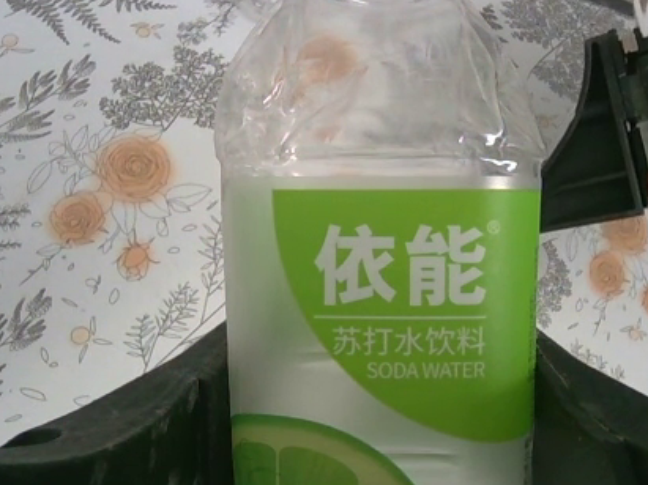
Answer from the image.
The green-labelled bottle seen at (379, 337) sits 0.093 meters from the camera.
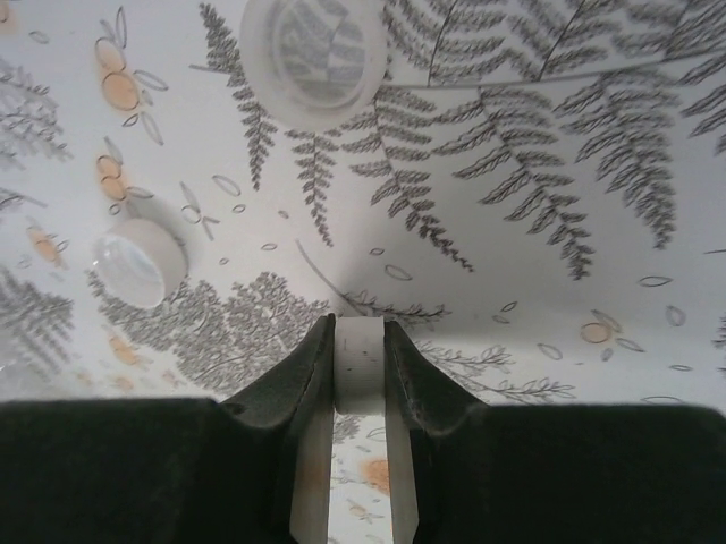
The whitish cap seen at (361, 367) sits 0.129 meters from the camera.
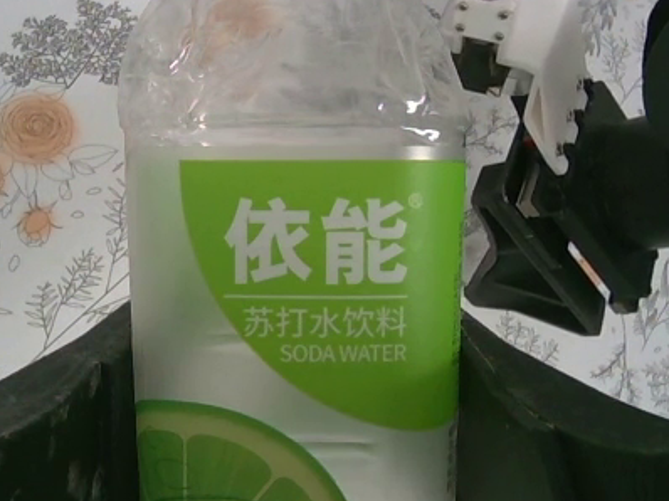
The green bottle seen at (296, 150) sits 0.093 meters from the camera.
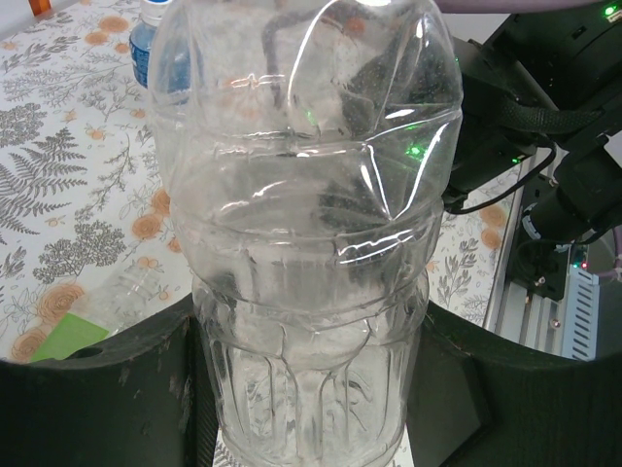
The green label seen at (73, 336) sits 0.283 meters from the camera.
